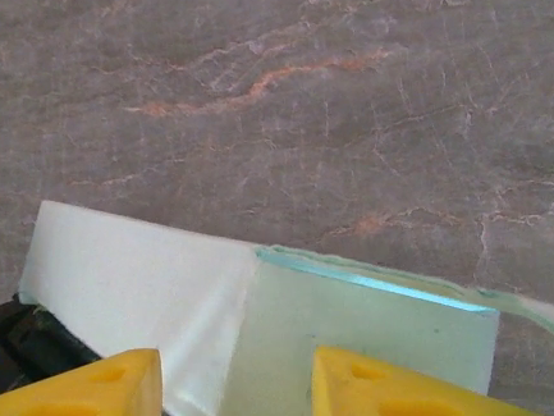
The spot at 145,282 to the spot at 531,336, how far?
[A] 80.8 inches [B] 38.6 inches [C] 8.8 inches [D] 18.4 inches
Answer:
C
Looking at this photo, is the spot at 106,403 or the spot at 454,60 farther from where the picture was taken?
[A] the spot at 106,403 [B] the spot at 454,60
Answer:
B
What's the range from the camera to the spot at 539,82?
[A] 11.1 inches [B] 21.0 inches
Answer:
A
